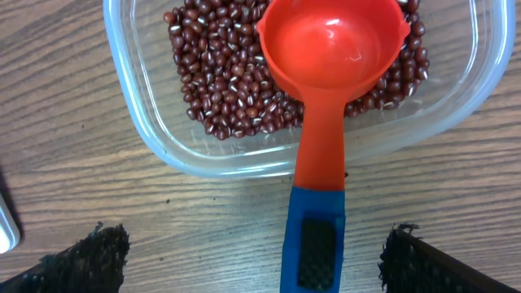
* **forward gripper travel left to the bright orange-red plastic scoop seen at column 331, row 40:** 0.08 m.
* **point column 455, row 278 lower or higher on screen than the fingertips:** Lower.
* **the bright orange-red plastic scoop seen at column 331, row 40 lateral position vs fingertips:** Right 0.04 m.
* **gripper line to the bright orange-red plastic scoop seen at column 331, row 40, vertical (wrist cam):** Up 0.06 m.
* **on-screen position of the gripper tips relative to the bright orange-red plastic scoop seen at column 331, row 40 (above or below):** Below.
